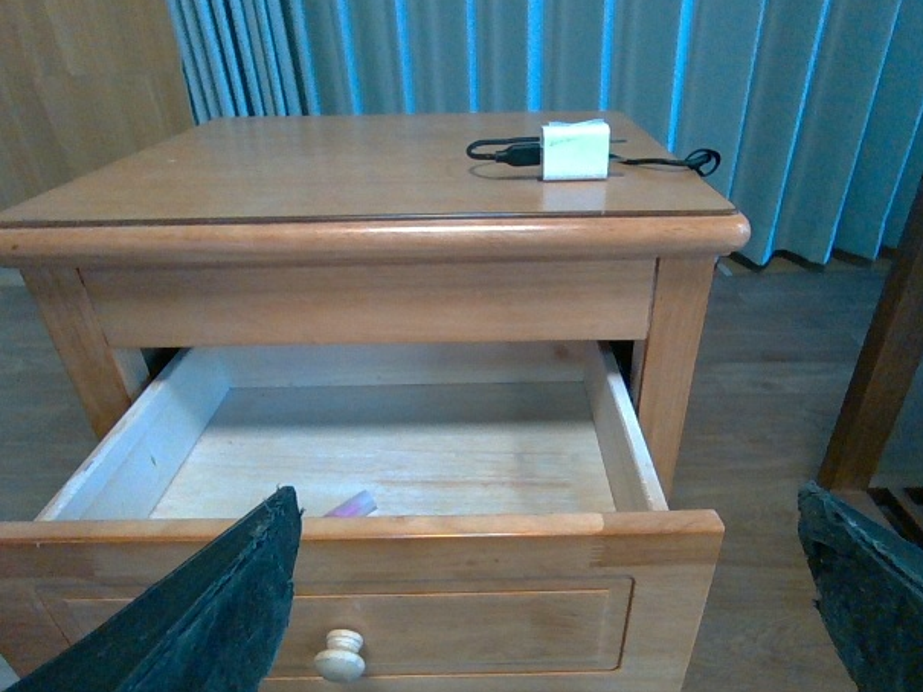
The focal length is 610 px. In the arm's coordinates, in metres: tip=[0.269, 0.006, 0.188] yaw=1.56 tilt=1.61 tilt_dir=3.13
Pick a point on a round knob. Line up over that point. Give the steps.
Round knob: at (337, 656)
Going straight down, the gripper lands: below the image
Offset right in the image ≈ -0.088 m
Offset up in the image ≈ 0.116 m
Image right, in the arm's axes = (cos(yaw), sin(yaw)) = (cos(1.56), sin(1.56)) = (0.011, 1.000)
Image up, in the arm's axes = (-sin(yaw), cos(yaw)) = (-1.000, 0.011)
Move = offset right × image right + offset up × image up = -0.088 × (0.011, 1.000) + 0.116 × (-1.000, 0.011) = (-0.117, -0.087) m
New position = tip + move = (0.269, 0.006) + (-0.117, -0.087) = (0.152, -0.081) m
Length of the move = √((-0.117)² + (-0.087)²) = 0.146 m
Lined up to begin with (within 0.02 m)? 0.146 ≥ 0.02, so no
